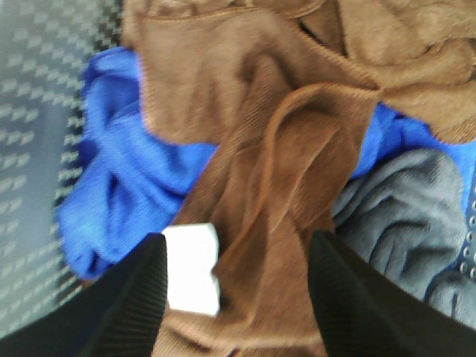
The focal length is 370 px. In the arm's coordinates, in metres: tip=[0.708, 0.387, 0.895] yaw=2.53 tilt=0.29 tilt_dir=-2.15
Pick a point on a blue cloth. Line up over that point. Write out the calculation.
Blue cloth: at (120, 193)
Going straight down, the gripper lands at: (235, 229)
Error right in the image ≈ -0.066 m
Error up in the image ≈ 0.006 m
Image right, in the arm's axes = (cos(yaw), sin(yaw)) = (cos(2.53), sin(2.53)) = (-0.819, 0.574)
Image up, in the arm's axes = (-sin(yaw), cos(yaw)) = (-0.574, -0.819)
Move = error right × image right + error up × image up = -0.066 × (-0.819, 0.574) + 0.006 × (-0.574, -0.819) = (0.051, -0.043) m
Goal = tip + move = (0.708, 0.387) + (0.051, -0.043) = (0.759, 0.344) m
Distance to move = √(0.051² + (-0.043)²) = 0.067 m
Already lined up (within 0.02 m)? 0.067 ≥ 0.02, so no
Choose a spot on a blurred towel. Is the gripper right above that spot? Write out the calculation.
Blurred towel: at (275, 209)
Going straight down, the gripper lands at: (235, 229)
Error right in the image ≈ 0.019 m
Error up in the image ≈ 0.006 m
Image right, in the arm's axes = (cos(yaw), sin(yaw)) = (cos(2.53), sin(2.53)) = (-0.819, 0.574)
Image up, in the arm's axes = (-sin(yaw), cos(yaw)) = (-0.574, -0.819)
Move = error right × image right + error up × image up = 0.019 × (-0.819, 0.574) + 0.006 × (-0.574, -0.819) = (-0.019, 0.006) m
Goal = tip + move = (0.708, 0.387) + (-0.019, 0.006) = (0.689, 0.393) m
Distance to move = √((-0.019)² + 0.006²) = 0.01992 m
Lined up (within 0.02 m)? 0.01992 < 0.02, so yes
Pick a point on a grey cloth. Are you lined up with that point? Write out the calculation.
Grey cloth: at (405, 209)
Going straight down, the gripper lands at: (235, 229)
Error right in the image ≈ 0.101 m
Error up in the image ≈ -0.001 m
Image right, in the arm's axes = (cos(yaw), sin(yaw)) = (cos(2.53), sin(2.53)) = (-0.819, 0.574)
Image up, in the arm's axes = (-sin(yaw), cos(yaw)) = (-0.574, -0.819)
Move = error right × image right + error up × image up = 0.101 × (-0.819, 0.574) + (-0.001) × (-0.574, -0.819) = (-0.082, 0.059) m
Goal = tip + move = (0.708, 0.387) + (-0.082, 0.059) = (0.626, 0.446) m
Distance to move = √((-0.082)² + 0.059²) = 0.101 m
Lined up (within 0.02 m)? 0.101 ≥ 0.02, so no
